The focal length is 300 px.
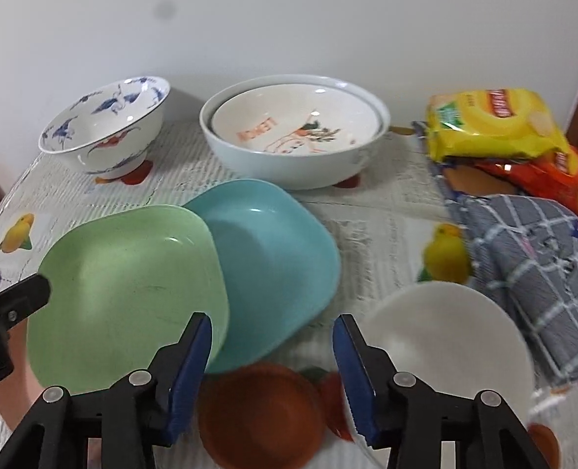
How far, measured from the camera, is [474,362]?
0.526 feet

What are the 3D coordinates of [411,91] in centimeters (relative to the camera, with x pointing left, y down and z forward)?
(-17.8, -20.6, 37.6)

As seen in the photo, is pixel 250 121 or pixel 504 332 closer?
pixel 504 332

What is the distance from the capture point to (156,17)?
0.30 meters

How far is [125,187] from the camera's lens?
1.036 feet

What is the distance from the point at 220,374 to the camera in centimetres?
16.4

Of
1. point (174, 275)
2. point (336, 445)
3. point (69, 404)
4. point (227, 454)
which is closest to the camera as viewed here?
point (69, 404)

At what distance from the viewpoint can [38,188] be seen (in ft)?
1.07

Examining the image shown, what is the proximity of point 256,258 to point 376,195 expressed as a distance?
0.478 ft

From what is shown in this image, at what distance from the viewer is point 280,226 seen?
25.0cm

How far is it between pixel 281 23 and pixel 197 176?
0.23 meters

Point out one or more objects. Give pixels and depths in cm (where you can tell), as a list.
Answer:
- small brown dish (262,421): 15.3 cm
- white plate (449,342): 17.3 cm
- grey checked cloth (562,273)
- green plate (129,293): 19.3 cm
- blue-and-white crane bowl (109,131)
- blue plate (276,263): 23.7 cm

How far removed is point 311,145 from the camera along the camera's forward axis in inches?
13.17

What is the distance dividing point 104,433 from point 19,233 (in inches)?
14.73

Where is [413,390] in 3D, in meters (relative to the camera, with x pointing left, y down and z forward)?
(-0.034, 0.041, 0.068)

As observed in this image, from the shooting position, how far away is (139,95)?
0.36 meters

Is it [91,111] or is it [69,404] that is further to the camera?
[91,111]

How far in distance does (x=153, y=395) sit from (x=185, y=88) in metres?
0.42
